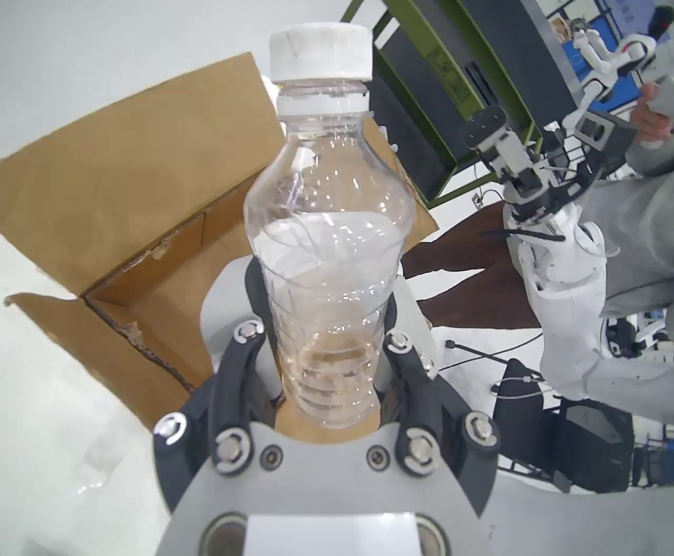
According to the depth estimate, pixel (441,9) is 75.2cm from the camera.
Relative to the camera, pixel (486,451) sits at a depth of 6.3cm.
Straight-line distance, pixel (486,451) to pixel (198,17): 184.9cm.
